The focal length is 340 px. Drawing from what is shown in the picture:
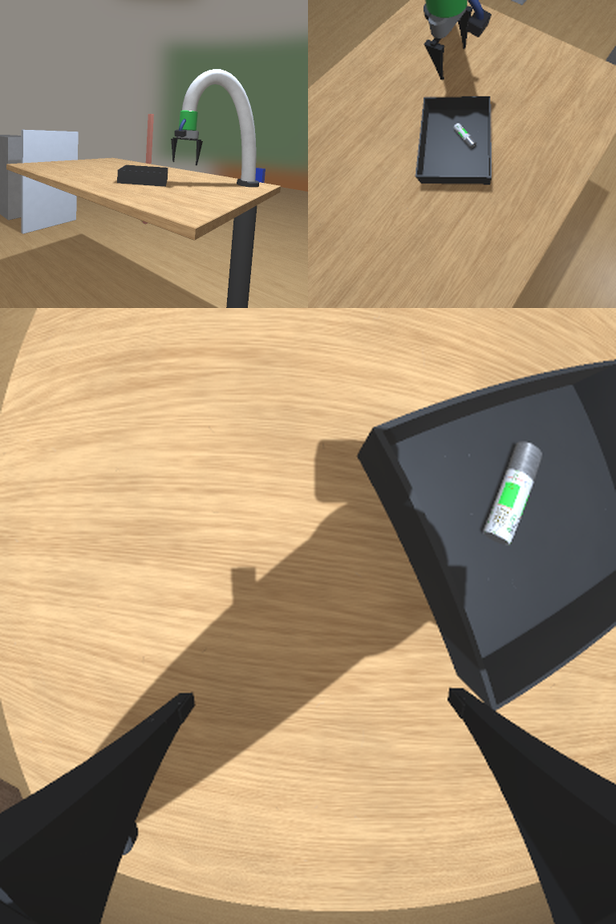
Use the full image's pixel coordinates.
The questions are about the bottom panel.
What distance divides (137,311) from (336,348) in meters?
0.151

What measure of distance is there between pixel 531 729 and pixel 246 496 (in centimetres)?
26.9

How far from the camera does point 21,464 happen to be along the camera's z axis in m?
0.173

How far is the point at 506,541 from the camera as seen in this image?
0.546 feet

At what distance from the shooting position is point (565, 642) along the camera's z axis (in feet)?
0.526

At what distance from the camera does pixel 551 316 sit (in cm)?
13.9

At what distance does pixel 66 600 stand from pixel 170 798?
17.5cm

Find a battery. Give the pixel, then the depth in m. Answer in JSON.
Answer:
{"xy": [513, 493], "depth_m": 0.159}

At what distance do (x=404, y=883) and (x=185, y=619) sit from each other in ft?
1.093

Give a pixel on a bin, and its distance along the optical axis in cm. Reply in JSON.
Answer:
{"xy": [563, 534], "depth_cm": 18.0}

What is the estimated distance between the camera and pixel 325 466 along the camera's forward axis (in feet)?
0.583

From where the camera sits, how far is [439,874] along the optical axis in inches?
10.30

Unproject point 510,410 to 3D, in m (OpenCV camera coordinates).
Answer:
(0.130, -0.135, 0.161)

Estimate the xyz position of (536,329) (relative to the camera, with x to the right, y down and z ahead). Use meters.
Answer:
(0.169, -0.217, 0.144)

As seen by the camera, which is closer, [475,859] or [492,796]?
[492,796]

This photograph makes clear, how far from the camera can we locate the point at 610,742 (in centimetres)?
22.5

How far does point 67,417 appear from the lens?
0.548 feet

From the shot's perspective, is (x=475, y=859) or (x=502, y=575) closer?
(x=502, y=575)

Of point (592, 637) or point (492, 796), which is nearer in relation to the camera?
point (592, 637)
